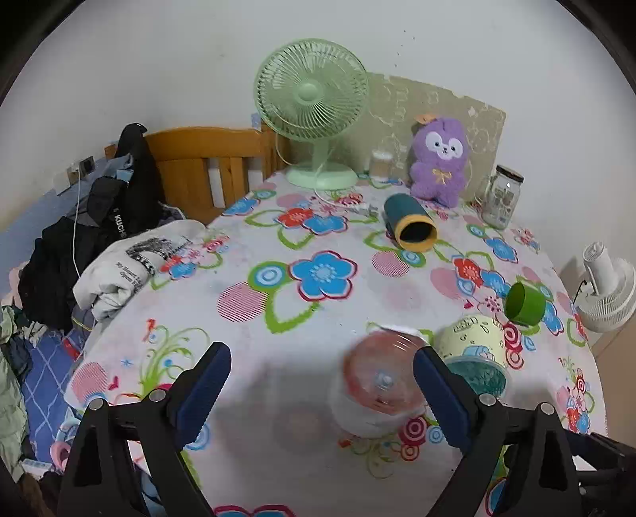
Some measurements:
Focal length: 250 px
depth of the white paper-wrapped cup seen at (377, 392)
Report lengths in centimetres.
roughly 12.7 cm
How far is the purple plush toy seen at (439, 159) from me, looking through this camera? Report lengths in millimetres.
roughly 452 mm
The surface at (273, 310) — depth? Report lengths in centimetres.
roughly 25.9 cm
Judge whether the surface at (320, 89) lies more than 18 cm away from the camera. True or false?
true
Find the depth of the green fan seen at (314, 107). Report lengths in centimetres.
roughly 35.9 cm
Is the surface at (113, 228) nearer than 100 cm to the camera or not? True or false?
true
